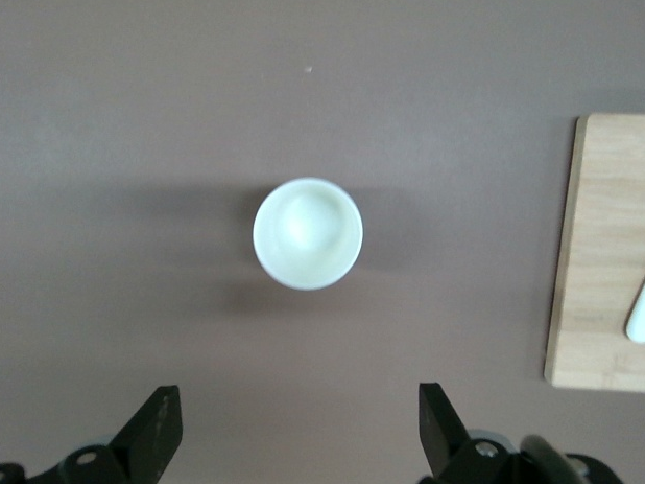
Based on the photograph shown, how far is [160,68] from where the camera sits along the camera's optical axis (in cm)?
34.3

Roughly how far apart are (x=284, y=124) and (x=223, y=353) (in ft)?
0.713

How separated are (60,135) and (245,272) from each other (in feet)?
0.669

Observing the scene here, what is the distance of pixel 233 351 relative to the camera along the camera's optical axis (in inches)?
14.99

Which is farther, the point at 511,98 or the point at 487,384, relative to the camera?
the point at 487,384

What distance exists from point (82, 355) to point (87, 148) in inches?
7.74

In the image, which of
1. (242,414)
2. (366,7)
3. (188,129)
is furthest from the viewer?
(242,414)

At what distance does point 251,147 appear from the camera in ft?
1.149

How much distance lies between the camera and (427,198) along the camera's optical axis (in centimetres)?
34.9

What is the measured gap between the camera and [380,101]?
338mm

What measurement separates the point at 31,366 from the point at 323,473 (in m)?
0.304

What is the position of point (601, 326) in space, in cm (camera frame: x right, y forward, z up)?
(24.2, 34.4, -7.3)

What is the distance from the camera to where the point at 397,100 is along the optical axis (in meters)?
0.337

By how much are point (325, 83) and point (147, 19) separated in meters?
0.158

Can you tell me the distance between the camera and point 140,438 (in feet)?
0.384

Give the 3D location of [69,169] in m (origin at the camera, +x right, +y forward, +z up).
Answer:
(-0.227, 0.362, 0.065)

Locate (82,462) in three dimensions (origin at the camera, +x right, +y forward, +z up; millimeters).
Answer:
(-61, 102, -56)

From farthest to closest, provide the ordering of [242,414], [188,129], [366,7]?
[242,414], [188,129], [366,7]

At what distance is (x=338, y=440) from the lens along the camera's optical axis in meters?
0.389

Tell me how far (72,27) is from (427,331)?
0.406 meters

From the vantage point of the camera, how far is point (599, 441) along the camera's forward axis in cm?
37.5

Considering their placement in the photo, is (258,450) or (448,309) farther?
(258,450)
